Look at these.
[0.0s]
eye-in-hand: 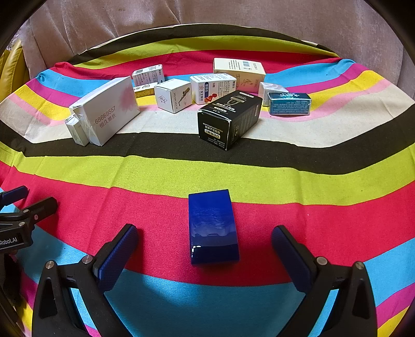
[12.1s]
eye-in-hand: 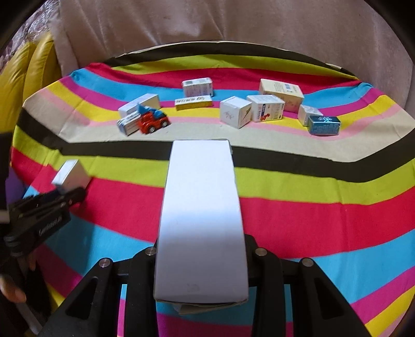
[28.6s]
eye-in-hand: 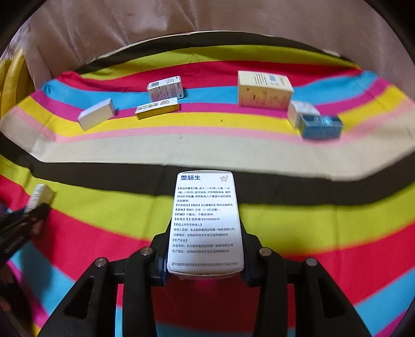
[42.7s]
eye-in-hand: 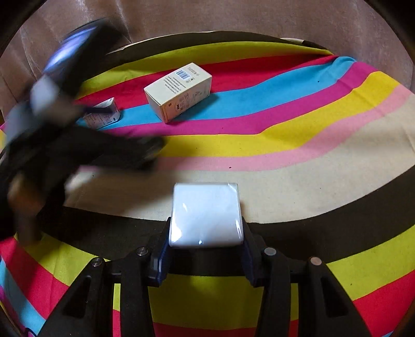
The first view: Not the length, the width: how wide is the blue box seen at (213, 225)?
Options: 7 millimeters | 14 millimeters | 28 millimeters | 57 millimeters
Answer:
28 millimeters
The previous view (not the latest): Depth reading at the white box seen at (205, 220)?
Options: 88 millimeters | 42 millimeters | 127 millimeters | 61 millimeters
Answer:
88 millimeters
